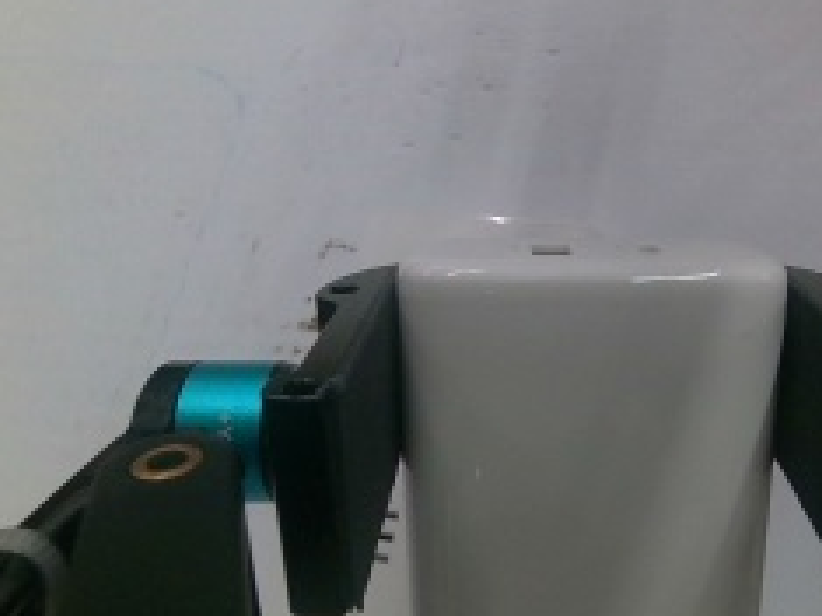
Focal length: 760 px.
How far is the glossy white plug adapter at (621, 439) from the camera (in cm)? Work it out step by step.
True span ≈ 4.5 cm
Edges: (407, 439), (767, 439)
Span in the image = 767 − 407 = 360 px
Distance = focal length × true span ÷ span in the image = 760 × 4.5 ÷ 360 = 9.5 cm
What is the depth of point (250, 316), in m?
0.293
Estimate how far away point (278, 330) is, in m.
0.289
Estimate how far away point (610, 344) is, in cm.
9.1
